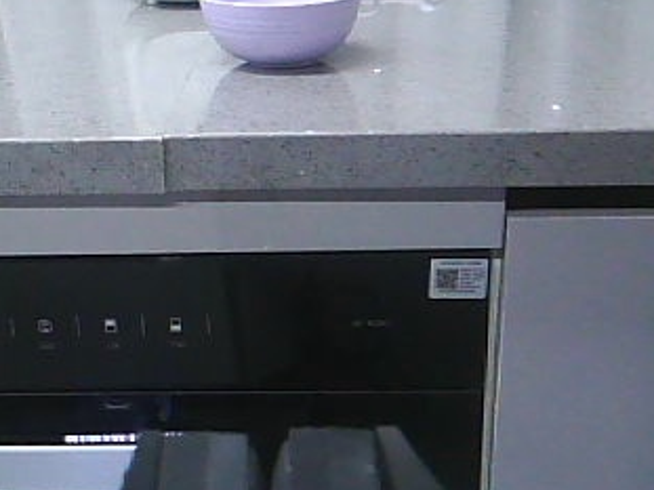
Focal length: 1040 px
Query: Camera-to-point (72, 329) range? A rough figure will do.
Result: 0.75 meters.
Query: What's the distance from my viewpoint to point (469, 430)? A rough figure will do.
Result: 0.77 meters.
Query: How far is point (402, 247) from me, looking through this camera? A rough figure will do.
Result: 0.72 meters.
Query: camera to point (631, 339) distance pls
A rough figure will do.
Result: 0.74 meters.
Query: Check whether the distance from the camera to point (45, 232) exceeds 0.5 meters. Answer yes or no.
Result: Yes.
